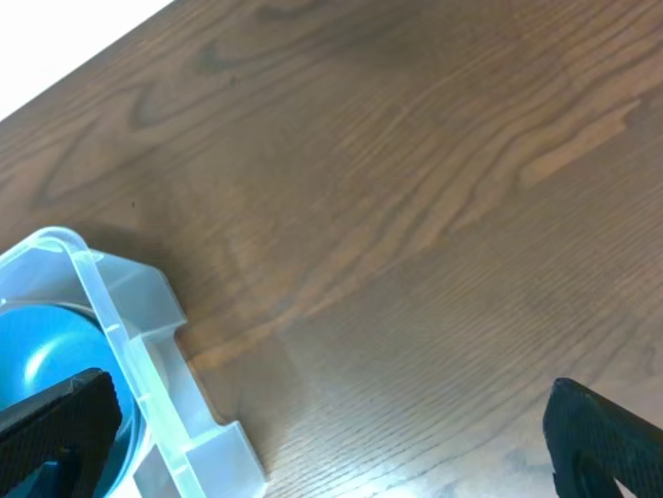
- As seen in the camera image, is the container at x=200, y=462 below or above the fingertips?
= Below.
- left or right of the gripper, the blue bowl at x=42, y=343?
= left
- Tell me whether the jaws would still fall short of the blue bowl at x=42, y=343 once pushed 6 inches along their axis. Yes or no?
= Yes.
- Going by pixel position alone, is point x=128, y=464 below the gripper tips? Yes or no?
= Yes.
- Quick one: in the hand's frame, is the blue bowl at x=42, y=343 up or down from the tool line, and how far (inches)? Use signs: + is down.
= 6.6
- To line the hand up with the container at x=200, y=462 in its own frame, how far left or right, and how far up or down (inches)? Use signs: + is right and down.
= -3.4, 7.6
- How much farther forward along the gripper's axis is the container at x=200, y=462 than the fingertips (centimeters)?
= 14.7
